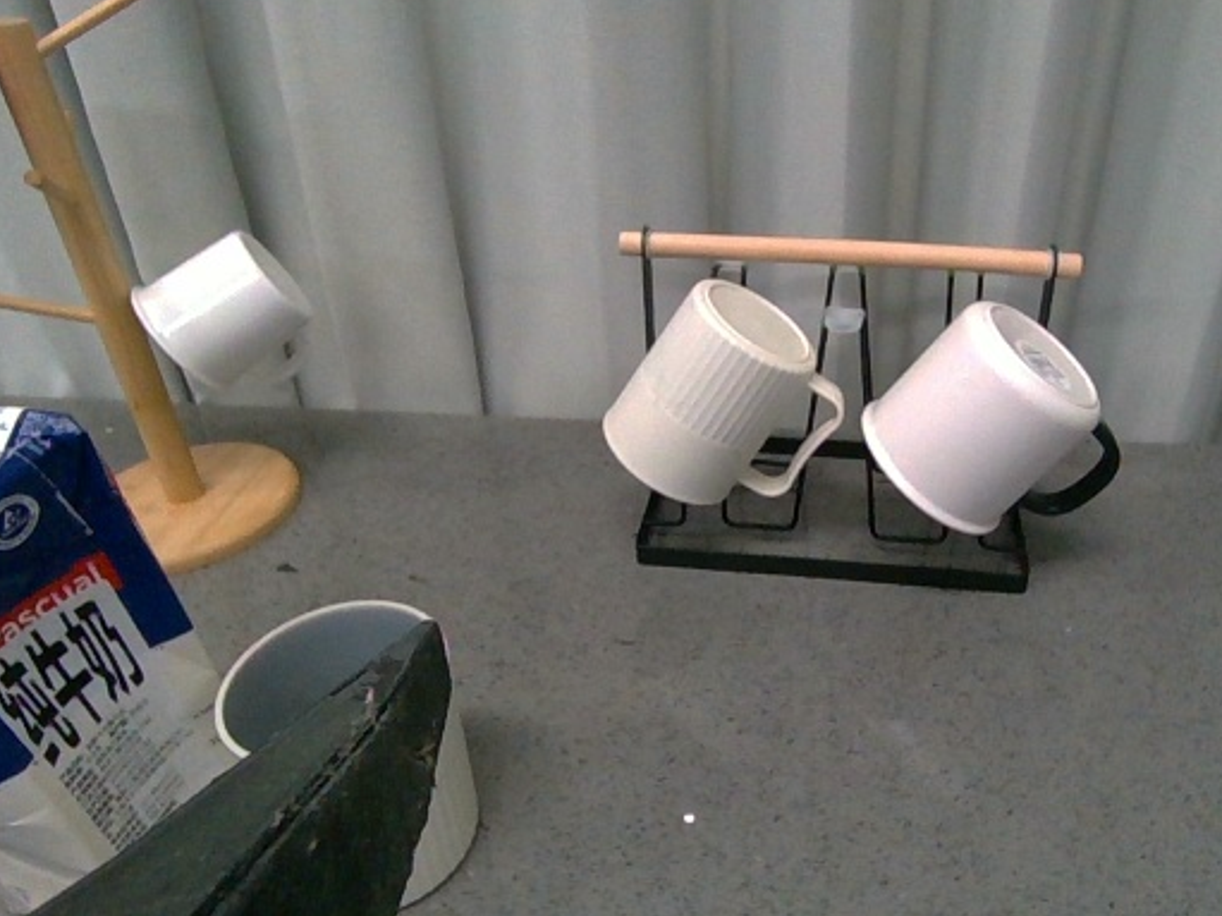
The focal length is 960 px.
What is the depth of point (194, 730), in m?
0.33
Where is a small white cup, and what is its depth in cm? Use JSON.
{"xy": [223, 312], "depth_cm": 52.7}
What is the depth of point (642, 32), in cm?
56.5
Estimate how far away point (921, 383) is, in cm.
48.0
